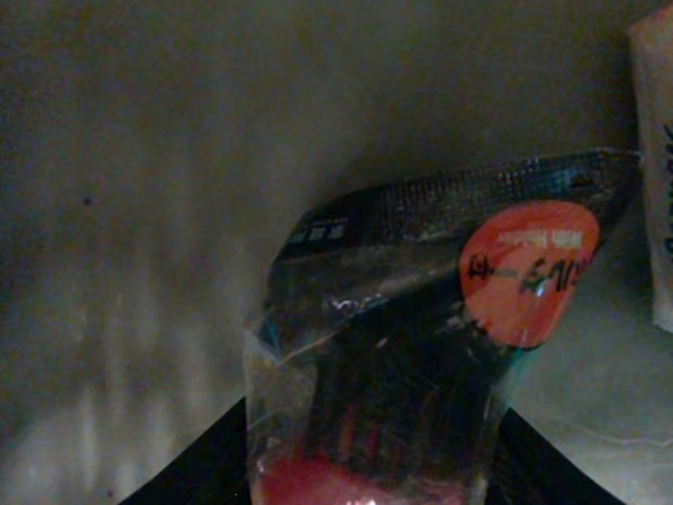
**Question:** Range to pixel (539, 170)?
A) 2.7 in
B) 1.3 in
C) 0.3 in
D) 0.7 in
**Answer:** A)

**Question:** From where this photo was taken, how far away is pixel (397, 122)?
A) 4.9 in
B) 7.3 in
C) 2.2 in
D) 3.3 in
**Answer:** D)

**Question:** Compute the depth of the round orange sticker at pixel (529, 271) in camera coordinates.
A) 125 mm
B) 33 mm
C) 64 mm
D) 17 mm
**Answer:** C)

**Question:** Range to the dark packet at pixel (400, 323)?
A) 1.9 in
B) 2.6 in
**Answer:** B)

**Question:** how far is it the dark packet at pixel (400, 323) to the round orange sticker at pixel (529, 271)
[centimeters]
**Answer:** 2.0 cm

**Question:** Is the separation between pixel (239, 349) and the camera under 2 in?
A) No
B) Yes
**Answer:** A)

